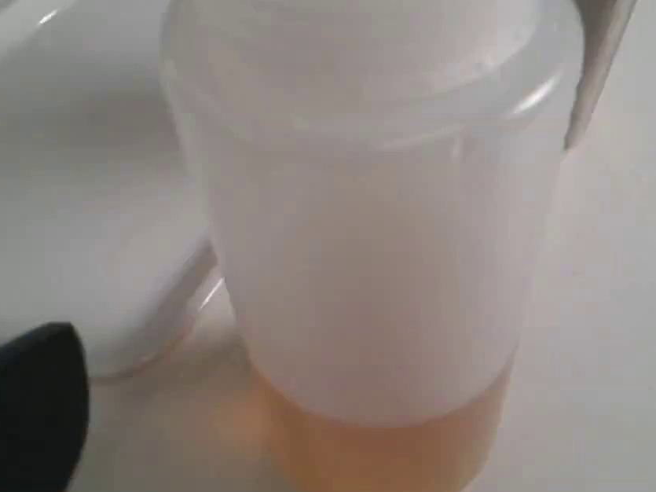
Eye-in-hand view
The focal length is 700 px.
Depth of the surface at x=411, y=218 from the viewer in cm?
Its depth is about 10.9 centimeters.

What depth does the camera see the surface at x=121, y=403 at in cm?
Maybe 23.2 centimeters.

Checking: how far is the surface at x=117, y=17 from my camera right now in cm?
36.6 centimeters or so.

